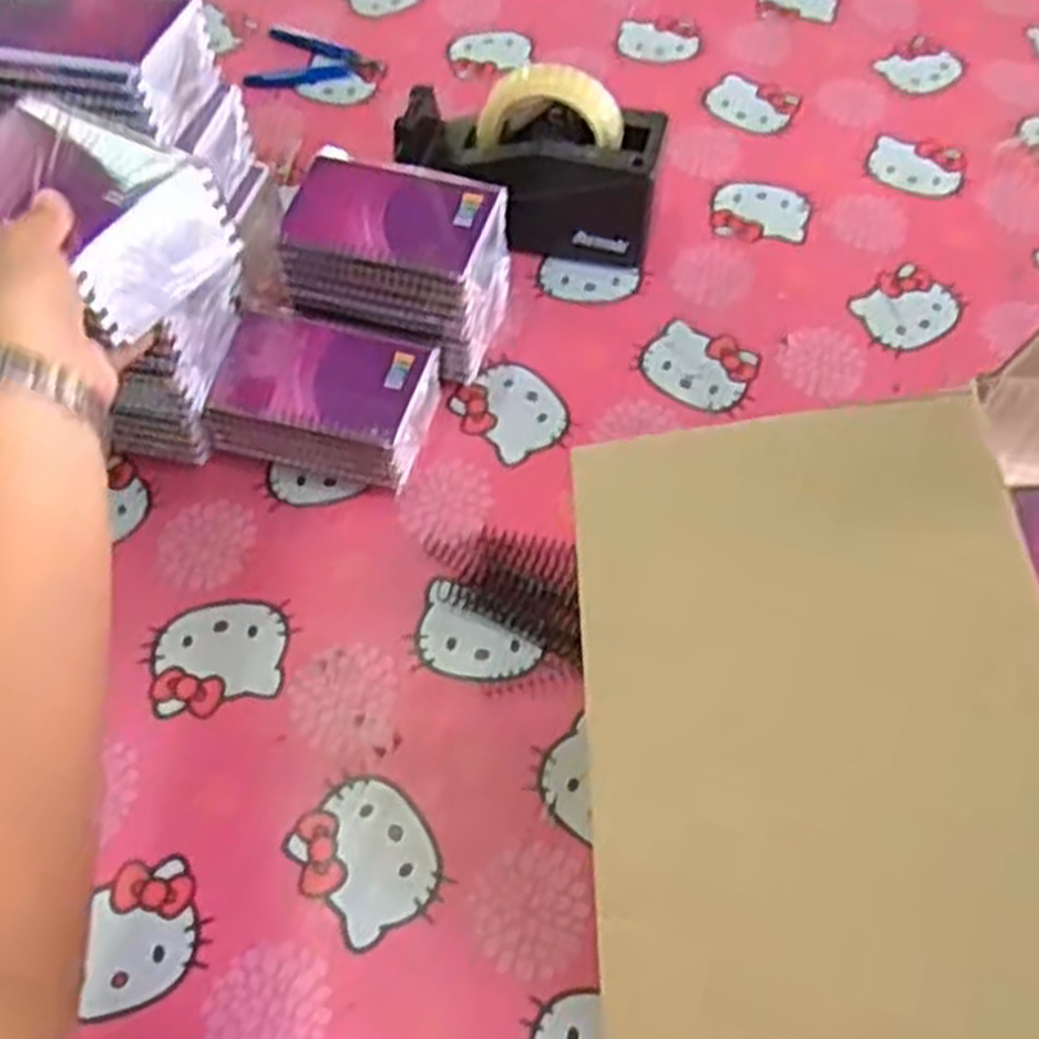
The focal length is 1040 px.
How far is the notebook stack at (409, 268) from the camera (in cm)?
73.1
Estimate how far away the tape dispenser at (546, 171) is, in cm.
78.7
